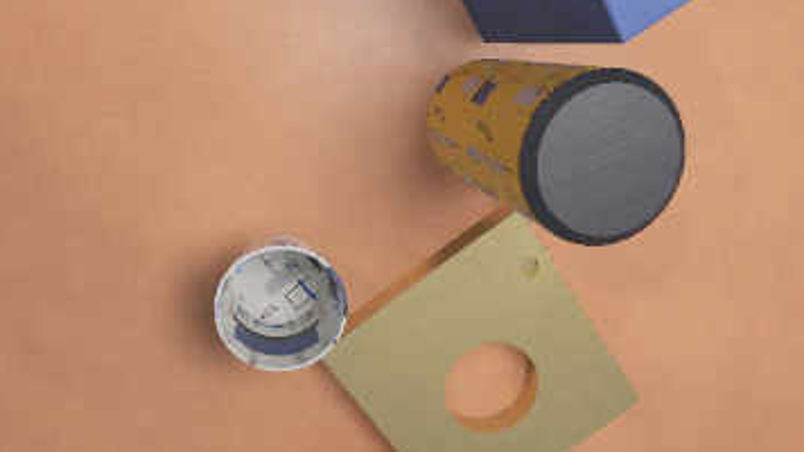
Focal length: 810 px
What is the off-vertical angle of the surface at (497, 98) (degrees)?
0
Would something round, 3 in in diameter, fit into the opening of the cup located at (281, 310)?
No
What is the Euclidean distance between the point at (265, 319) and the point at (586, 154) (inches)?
7
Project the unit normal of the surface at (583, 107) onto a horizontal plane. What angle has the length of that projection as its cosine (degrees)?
89
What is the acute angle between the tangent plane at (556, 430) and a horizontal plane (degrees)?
0
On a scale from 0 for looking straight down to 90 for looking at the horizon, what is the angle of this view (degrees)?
16
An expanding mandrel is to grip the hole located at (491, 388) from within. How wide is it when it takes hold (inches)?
2
